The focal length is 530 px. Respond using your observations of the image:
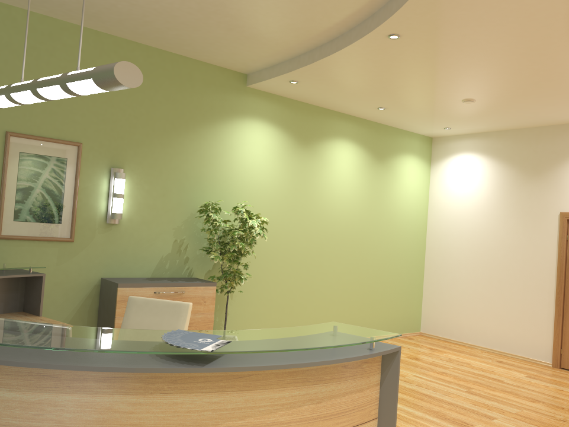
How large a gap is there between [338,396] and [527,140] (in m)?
6.57

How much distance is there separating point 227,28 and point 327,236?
3425mm

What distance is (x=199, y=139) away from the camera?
613 cm

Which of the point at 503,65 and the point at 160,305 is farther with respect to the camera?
the point at 503,65

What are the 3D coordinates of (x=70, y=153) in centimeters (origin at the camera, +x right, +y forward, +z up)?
(-213, 521, 60)

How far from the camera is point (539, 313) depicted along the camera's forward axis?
7418 mm

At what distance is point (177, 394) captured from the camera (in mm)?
2012

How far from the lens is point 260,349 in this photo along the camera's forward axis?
207cm

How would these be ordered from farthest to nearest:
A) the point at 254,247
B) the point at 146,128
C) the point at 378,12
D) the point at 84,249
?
the point at 254,247
the point at 146,128
the point at 84,249
the point at 378,12

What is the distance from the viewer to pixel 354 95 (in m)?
6.59

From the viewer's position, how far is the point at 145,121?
5.70 metres

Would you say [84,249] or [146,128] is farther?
[146,128]

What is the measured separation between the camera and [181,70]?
5.96 m

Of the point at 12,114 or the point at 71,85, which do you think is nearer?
the point at 71,85

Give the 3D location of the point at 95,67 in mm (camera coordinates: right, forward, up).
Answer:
(-939, 2594, 722)

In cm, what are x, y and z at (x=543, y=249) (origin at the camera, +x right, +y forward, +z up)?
(365, 743, -51)

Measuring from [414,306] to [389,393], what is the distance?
643cm

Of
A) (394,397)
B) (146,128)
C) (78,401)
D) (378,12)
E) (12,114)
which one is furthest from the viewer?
(146,128)

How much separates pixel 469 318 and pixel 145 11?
643cm

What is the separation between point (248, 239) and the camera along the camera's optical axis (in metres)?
6.01

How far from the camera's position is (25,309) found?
4659 mm

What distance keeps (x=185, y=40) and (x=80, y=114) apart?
1318 mm

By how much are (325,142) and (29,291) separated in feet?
14.1
